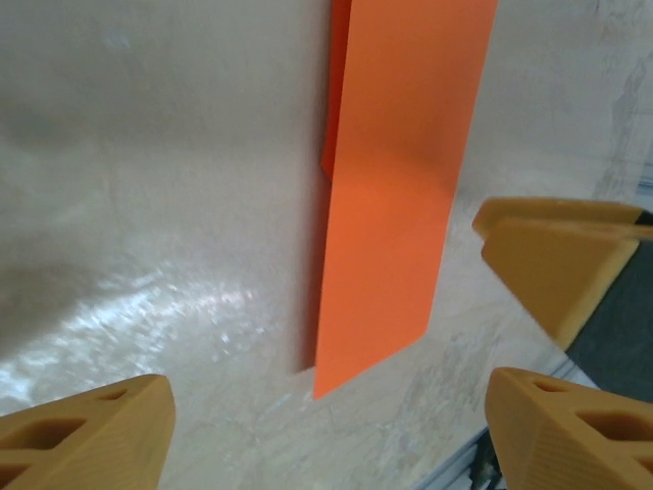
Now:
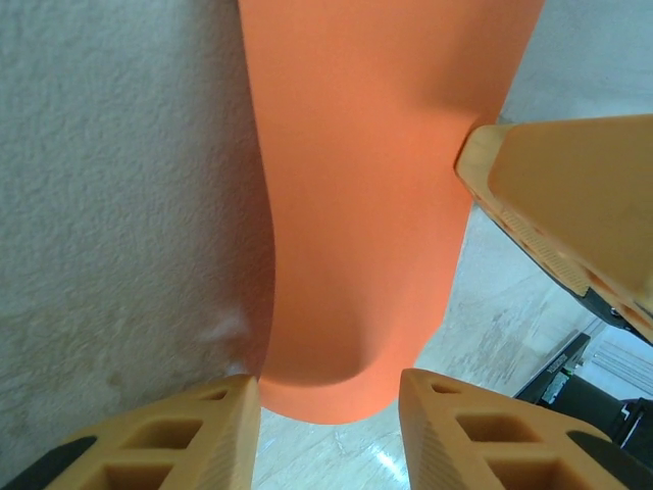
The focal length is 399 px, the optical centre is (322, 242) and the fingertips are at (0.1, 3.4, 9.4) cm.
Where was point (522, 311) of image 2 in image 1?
[477, 339]
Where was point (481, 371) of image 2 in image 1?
[447, 387]
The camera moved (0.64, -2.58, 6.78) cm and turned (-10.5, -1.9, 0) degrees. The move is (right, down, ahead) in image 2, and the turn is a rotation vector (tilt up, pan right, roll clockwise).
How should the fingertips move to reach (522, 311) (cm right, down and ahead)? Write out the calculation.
Same point in image 1: (477, 339)
Lens distortion: small
Without the rotation = (477, 339) rotated by (10.5, 1.9, 0) degrees = (488, 265)
Disparity in y = 265 - 311 = -46 px
Pixels from centre = 265 - 242 = 23 px
Depth = (focal length * move down - pixels from centre * move ahead) / disparity = (399 * (-2.58) - 23 * 6.78) / (-46) = (-1029.42 - 155.94) / (-46) = -1185.36 / (-46) = 25.8 cm
Right of the camera = (x - centre x) * depth / focal length = (522 - 322) * 25.8 / 399 = 12.9 cm
Down from the camera = (y - centre y) * depth / focal length = (311 - 242) * 25.8 / 399 = 4.5 cm
From the fingertips = (right, down, depth) - fingertips = (12.9, 4.5, 25.8) - (0.1, 3.4, 9.4) = (12.8, 1.1, 16.4) cm
Between the fingers? no
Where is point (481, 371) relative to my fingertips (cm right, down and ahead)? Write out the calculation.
Same point in image 1: (447, 387)
Lens distortion: small
Without the rotation = (447, 387) rotated by (10.5, 1.9, 0) degrees = (455, 310)
Disparity in y = 310 - 371 = -61 px
Pixels from centre = 310 - 242 = 68 px
Depth = (focal length * move down - pixels from centre * move ahead) / disparity = (399 * (-2.58) - 68 * 6.78) / (-61) = (-1029.42 - 461.04) / (-61) = -1490.46 / (-61) = 24.4 cm
Right of the camera = (x - centre x) * depth / focal length = (481 - 322) * 24.4 / 399 = 9.7 cm
Down from the camera = (y - centre y) * depth / focal length = (371 - 242) * 24.4 / 399 = 7.9 cm
From the fingertips = (right, down, depth) - fingertips = (9.7, 7.9, 24.4) - (0.1, 3.4, 9.4) = (9.6, 4.5, 15.0) cm
Between the fingers? no
